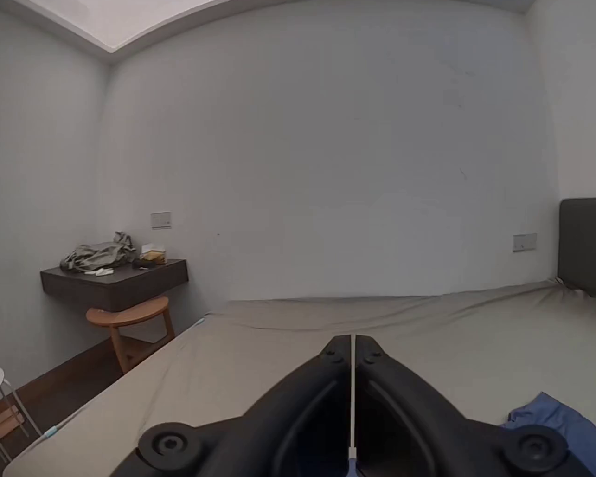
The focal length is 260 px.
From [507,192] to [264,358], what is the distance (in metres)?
1.428

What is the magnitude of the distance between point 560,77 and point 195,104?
2.259 metres

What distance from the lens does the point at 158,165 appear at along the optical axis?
158.0 cm

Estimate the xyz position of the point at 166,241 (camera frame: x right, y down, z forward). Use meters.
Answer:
(-0.865, 0.027, 1.613)

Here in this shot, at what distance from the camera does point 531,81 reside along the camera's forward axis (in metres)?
0.951

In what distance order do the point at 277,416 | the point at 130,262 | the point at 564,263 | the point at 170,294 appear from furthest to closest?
the point at 170,294 > the point at 130,262 > the point at 564,263 > the point at 277,416

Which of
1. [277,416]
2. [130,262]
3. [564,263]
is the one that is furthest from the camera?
[130,262]

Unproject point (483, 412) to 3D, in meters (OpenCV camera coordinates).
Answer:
(0.406, 0.426, 0.422)

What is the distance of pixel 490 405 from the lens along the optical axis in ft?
1.426

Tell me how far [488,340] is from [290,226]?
3.504 ft

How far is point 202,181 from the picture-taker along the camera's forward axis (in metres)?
1.504

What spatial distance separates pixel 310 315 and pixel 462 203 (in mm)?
957

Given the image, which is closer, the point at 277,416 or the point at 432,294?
the point at 277,416

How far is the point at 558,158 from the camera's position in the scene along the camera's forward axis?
0.964 metres

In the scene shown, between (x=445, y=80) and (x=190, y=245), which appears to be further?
(x=190, y=245)

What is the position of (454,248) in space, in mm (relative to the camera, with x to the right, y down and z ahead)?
(809, 60, 1204)

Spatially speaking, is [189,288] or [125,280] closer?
[125,280]

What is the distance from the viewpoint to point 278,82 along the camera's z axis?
134.0cm

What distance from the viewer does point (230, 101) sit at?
1.419 metres

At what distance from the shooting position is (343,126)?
1280mm

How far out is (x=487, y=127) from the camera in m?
1.080

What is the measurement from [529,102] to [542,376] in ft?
4.904

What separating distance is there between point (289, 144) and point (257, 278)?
0.751 m
